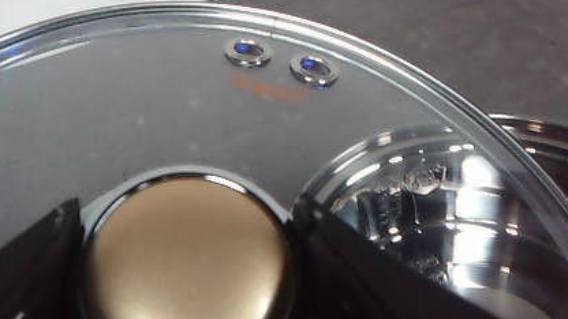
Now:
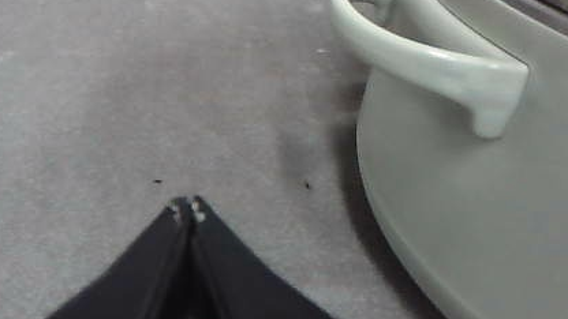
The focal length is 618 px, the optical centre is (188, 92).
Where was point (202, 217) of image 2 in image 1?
on the gripper
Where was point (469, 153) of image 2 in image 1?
out of view
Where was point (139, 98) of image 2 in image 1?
out of view
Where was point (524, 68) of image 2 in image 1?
out of view
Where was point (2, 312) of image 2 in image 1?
out of view
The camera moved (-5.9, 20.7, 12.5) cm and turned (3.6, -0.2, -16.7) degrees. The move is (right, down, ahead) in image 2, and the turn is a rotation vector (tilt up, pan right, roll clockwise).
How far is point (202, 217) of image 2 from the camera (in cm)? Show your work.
Match in image 1: it moves with the camera, so can't triangulate
Depth: about 11.8 cm
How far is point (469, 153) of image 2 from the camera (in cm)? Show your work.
Match in image 1: out of view, so can't triangulate
Depth: about 19.0 cm
